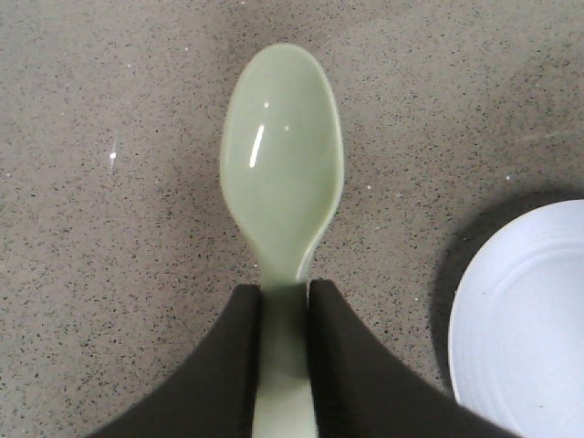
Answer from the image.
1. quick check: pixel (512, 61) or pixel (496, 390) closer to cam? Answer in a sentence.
Pretty sure it's pixel (496, 390).
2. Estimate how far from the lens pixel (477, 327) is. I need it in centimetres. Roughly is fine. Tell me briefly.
31 centimeters.
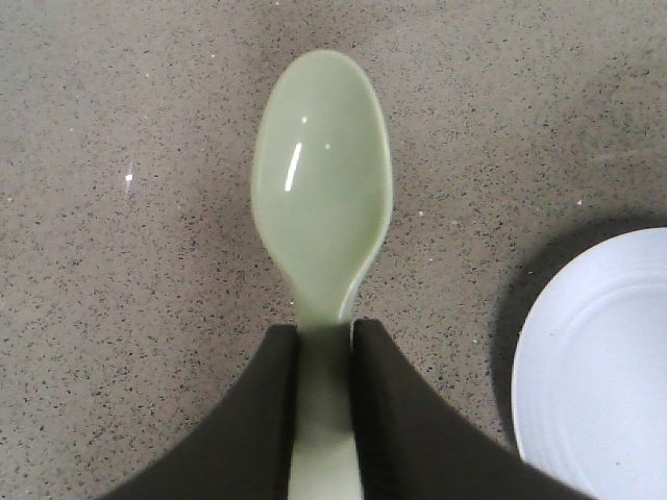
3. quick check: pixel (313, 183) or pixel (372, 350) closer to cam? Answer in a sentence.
Pretty sure it's pixel (372, 350).
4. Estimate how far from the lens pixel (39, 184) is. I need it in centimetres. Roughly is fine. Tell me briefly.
37 centimeters.
